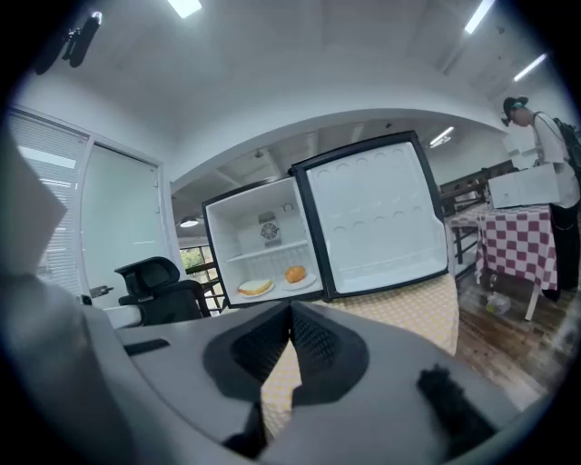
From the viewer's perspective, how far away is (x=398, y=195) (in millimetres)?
319

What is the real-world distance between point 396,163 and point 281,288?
58.3cm

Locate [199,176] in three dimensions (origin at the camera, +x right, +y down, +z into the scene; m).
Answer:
(-1.194, -0.704, 1.506)

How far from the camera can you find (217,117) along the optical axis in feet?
4.375

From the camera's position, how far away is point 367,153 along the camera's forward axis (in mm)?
338

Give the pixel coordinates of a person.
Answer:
(546, 136)

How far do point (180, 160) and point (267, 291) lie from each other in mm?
1974

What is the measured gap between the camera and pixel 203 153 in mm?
1320

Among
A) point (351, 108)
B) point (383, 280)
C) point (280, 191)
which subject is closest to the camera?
point (383, 280)

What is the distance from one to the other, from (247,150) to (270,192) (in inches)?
49.49

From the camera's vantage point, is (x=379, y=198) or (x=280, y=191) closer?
(x=379, y=198)

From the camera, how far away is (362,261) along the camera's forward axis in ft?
1.195

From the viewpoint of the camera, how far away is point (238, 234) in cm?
67.8

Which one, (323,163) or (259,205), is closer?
(323,163)

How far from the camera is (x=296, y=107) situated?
3.977 feet

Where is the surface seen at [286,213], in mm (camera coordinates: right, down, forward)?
(-26, -86, 676)

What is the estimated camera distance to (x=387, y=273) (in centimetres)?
33.9

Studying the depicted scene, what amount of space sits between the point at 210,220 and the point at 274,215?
303mm
